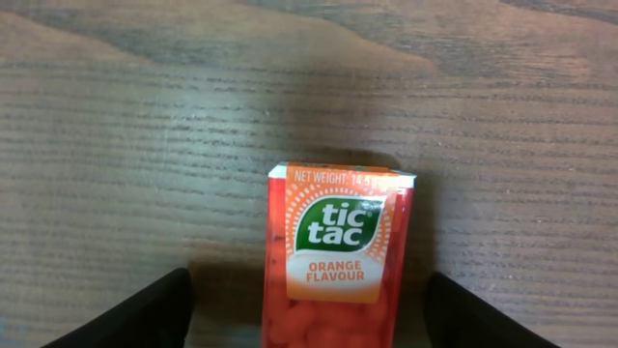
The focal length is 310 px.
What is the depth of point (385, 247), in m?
0.080
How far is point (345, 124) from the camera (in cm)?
9.2
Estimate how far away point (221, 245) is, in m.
0.095
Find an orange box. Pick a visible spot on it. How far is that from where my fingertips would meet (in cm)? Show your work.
Where the fingertips would meet: pixel (302, 290), depth ≈ 9.6 cm
Orange box: pixel (340, 206), depth ≈ 7.8 cm
Ahead = object depth - fingertip depth = 7.8 - 9.6 = -1.8 cm
Right of the fingertips ≈ 0.9 cm
Down from the fingertips ≈ -2.8 cm
Total distance = √(ahead² + right² + down²) = √((-1.8)² + 0.9² + (-2.8)²) = 3.4 cm
